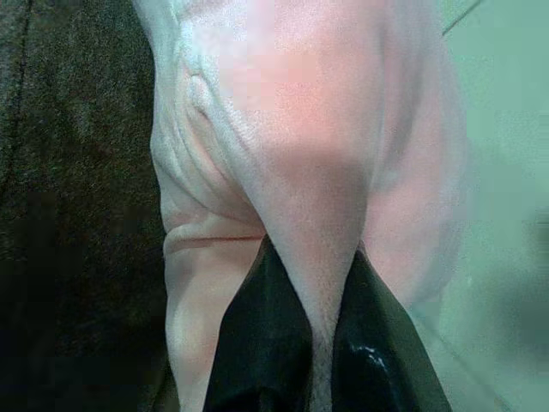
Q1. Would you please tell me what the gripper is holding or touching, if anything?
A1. The gripper appears to be pinching a fold of soft pink fabric between its two black fingers.

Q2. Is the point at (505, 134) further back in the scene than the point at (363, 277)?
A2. yes

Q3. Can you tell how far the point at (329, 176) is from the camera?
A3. about 2.7 inches

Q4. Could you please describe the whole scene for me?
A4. A soft, pale pink piece of fabric fills the middle of the photo, with a fold of it between two black gripper fingers at the bottom. To the left is a dark brownish, textured surface that looks like cloth. To the right is a smooth, pale greenish surface with thin lines like those between tiles.

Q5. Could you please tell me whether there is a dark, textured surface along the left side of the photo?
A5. Yes, a dark, textured surface runs along the left side.

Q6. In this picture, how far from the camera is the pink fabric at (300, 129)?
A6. about 2.8 inches

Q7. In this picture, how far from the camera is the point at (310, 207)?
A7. about 2.6 inches

